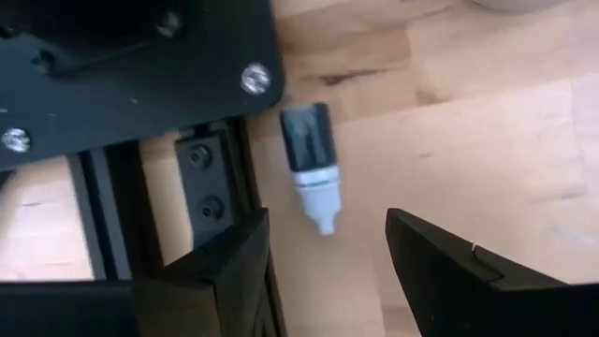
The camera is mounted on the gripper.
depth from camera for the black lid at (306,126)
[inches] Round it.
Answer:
4
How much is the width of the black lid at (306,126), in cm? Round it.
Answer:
2
